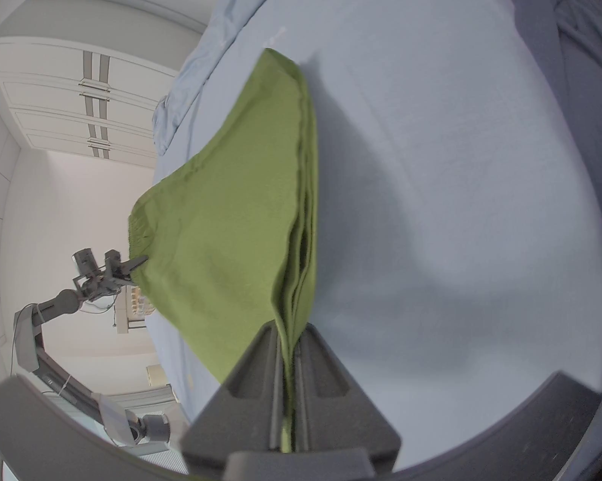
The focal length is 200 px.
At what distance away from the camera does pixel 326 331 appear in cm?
11.9

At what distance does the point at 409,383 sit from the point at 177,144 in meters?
0.757

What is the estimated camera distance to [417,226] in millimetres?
87

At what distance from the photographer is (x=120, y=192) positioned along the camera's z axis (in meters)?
1.795

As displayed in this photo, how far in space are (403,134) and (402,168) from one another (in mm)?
20

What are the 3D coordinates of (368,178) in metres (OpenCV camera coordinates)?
(0.038, -0.034, 0.104)

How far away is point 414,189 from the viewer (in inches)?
3.43

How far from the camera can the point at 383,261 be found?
9.8 cm

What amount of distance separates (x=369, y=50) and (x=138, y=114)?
174.6 centimetres

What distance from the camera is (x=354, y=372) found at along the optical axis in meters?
0.103

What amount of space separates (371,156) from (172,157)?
71.7cm

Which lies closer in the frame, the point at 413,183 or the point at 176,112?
the point at 413,183

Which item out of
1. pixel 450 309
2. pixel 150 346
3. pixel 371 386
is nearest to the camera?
pixel 450 309

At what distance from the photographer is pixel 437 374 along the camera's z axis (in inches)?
2.90

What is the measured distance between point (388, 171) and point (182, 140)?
0.596m

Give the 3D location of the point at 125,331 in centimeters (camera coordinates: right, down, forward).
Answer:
(-266.7, 148.9, 219.5)

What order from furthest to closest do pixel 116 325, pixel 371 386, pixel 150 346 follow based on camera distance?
pixel 150 346
pixel 116 325
pixel 371 386

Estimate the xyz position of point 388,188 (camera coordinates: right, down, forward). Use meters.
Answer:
(0.046, -0.027, 0.096)

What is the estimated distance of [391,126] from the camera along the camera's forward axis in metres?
0.093

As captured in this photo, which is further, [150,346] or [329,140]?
[150,346]

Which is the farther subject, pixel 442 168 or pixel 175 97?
pixel 175 97

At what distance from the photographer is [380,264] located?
9.9 cm

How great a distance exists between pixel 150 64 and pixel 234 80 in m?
1.092
